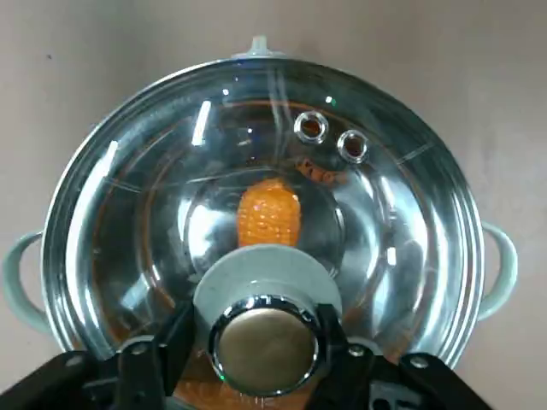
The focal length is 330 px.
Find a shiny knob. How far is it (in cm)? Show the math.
Pixel: (267, 342)
Endpoints: (210, 346), (318, 346)
Size in pixels = 318 − 210 = 108 px
Physical size ≈ 4.2 cm
Depth = focal length × physical size / size in pixels = 330 × 4.2 / 108 = 12.8 cm
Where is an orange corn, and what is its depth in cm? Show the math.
Pixel: (268, 213)
Endpoints: (237, 212), (301, 212)
Size in pixels = 301 − 237 = 64 px
Physical size ≈ 4.1 cm
Depth = focal length × physical size / size in pixels = 330 × 4.1 / 64 = 21.1 cm
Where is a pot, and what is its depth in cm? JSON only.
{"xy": [502, 261], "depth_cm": 20.8}
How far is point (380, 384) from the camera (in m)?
0.10
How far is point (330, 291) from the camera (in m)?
0.15
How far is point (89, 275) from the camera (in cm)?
18.7
